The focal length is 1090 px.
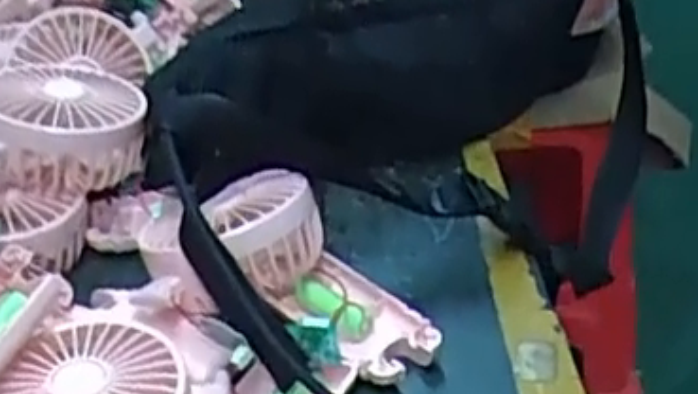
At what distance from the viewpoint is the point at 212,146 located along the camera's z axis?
1.773 feet

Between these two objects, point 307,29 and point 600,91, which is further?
point 600,91

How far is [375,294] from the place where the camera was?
0.540 m

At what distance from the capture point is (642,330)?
163.1 centimetres

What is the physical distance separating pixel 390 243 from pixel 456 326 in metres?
0.077

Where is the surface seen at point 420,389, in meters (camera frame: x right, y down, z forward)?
(0.033, 0.088, 0.500)

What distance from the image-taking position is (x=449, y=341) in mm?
518

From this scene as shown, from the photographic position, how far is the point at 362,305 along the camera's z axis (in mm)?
541

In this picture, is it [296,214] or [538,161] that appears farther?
[538,161]

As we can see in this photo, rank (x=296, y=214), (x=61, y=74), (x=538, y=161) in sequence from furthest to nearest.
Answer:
(x=538, y=161), (x=61, y=74), (x=296, y=214)

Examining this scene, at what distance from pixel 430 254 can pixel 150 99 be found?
17.3 cm

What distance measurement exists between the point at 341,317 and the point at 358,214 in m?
0.108

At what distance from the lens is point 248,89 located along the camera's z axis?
58.7cm

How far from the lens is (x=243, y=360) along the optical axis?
0.458m

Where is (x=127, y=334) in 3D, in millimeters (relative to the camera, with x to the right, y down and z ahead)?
(-97, 60, 471)

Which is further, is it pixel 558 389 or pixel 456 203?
pixel 456 203

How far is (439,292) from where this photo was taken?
0.562 m

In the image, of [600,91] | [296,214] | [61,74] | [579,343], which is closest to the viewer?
[296,214]

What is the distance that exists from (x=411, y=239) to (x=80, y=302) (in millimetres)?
179

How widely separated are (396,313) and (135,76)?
0.244 m

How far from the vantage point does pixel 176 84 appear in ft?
1.862

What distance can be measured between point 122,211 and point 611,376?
107.7 centimetres

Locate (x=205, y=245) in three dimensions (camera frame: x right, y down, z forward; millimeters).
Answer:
(-62, 21, 464)
